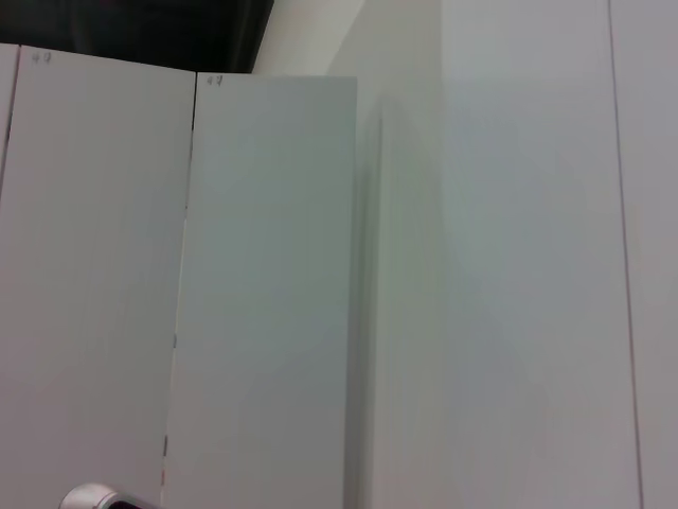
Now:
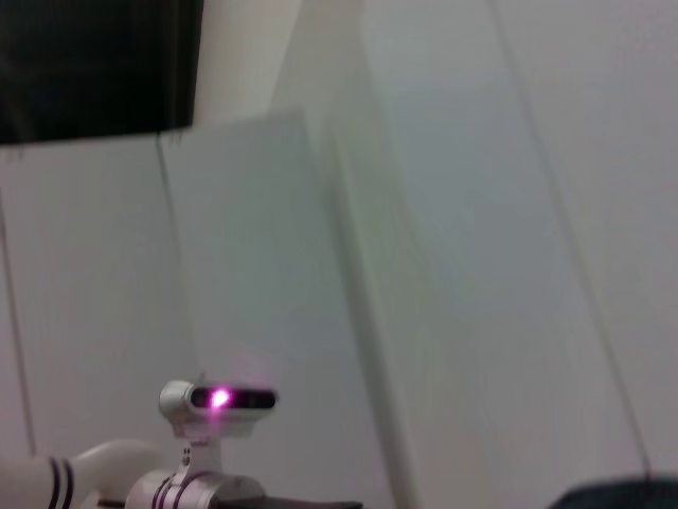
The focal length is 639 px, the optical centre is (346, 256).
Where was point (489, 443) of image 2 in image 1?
out of view
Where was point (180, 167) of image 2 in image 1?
[213, 110]
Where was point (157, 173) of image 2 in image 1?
[187, 111]
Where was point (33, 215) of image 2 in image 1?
[46, 124]
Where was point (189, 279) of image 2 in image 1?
[192, 233]
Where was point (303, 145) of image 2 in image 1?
[351, 118]
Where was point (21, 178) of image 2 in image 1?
[43, 82]
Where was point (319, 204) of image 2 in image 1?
[352, 186]
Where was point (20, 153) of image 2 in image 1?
[48, 54]
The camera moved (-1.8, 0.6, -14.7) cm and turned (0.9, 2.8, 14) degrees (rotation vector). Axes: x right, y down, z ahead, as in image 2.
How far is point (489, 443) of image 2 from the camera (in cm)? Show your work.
Match in image 1: out of view, so can't triangulate
Depth ≈ 92.7 cm
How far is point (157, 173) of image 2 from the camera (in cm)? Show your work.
Match in image 1: (187, 111)
Lens distortion: small
Without the rotation = (187, 111) rotated by (-0.9, -2.8, -14) degrees = (125, 166)
Disparity in x = 125 - 157 = -32 px
Pixels from centre = 125 - 346 = -221 px
Depth = (focal length · move right - pixels from centre · move ahead) / disparity = (639 · (-1.8) - (-221) · (-14.7)) / (-32) = (-1150.2 - 3248.7) / (-32) = -4398.9 / (-32) = 137.5 cm
